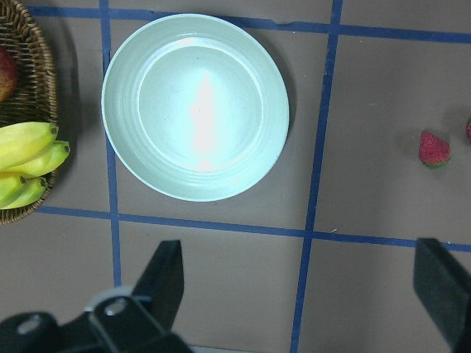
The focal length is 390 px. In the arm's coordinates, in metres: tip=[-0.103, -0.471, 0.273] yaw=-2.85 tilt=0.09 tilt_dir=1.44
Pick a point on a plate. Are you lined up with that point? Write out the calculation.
Plate: pixel (195, 104)
Spot straight below the gripper: (295, 115)
Gap right in the image ≈ -0.107 m
Gap up in the image ≈ 0.014 m
Image right, in the arm's axes = (cos(yaw), sin(yaw)) = (cos(-2.85), sin(-2.85)) = (-0.958, -0.287)
Image up, in the arm's axes = (-sin(yaw), cos(yaw)) = (0.287, -0.958)
Move = gap right × image right + gap up × image up = -0.107 × (-0.958, -0.287) + 0.014 × (0.287, -0.958) = (0.107, 0.017) m
Goal = tip + move = (-0.103, -0.471) + (0.107, 0.017) = (0.004, -0.454) m
Length of the move = √(0.107² + 0.017²) = 0.108 m
Lined up (within 0.02 m)? 0.108 ≥ 0.02, so no
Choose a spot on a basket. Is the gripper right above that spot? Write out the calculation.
Basket: pixel (32, 102)
Spot straight below the gripper: (295, 115)
Gap right in the image ≈ -0.289 m
Gap up in the image ≈ 0.019 m
Image right, in the arm's axes = (cos(yaw), sin(yaw)) = (cos(-2.85), sin(-2.85)) = (-0.958, -0.287)
Image up, in the arm's axes = (-sin(yaw), cos(yaw)) = (0.287, -0.958)
Move = gap right × image right + gap up × image up = -0.289 × (-0.958, -0.287) + 0.019 × (0.287, -0.958) = (0.282, 0.065) m
Goal = tip + move = (-0.103, -0.471) + (0.282, 0.065) = (0.179, -0.406) m
Length of the move = √(0.282² + 0.065²) = 0.289 m
Lined up (within 0.02 m)? 0.289 ≥ 0.02, so no
